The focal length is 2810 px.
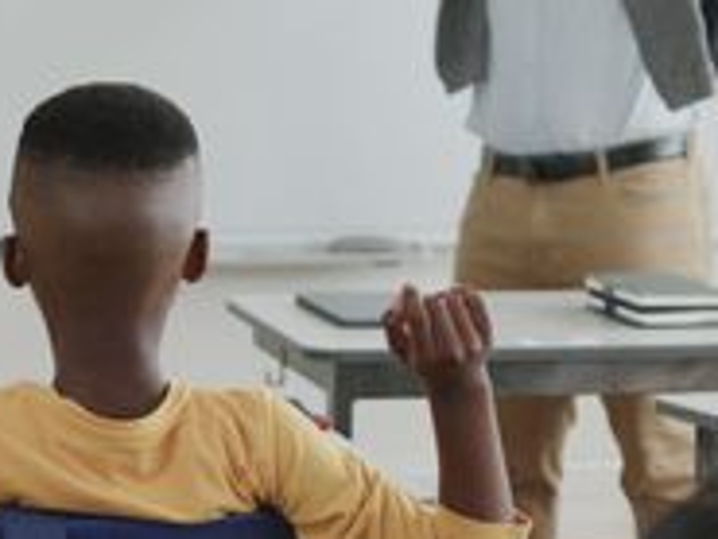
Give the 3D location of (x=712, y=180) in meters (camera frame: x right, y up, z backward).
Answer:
(0.61, 0.15, -4.86)

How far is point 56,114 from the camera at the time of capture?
7.27 feet

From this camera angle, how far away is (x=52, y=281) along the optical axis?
2.16 m

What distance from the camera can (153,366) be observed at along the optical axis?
212cm

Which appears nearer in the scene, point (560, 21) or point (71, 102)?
point (71, 102)

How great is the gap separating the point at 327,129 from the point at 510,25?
430mm

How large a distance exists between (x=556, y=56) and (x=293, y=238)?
59cm

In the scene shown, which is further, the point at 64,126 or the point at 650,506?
the point at 650,506

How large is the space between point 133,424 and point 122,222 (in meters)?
0.19

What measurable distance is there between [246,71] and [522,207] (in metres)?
0.57

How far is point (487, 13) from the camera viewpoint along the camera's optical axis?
14.6 ft

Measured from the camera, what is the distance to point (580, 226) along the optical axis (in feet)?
14.1

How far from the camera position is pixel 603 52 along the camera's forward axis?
171 inches

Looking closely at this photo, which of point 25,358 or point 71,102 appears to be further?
point 25,358

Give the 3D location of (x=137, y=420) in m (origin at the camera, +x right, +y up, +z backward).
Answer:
(-0.16, -0.11, -2.07)

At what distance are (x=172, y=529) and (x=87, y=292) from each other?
0.26 meters

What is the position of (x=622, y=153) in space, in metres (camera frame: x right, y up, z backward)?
(0.40, 0.18, -4.31)

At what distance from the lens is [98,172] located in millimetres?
2189

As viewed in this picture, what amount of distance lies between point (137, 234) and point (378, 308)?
67.1 inches

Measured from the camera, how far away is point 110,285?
215 cm

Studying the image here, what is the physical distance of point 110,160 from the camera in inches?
86.3
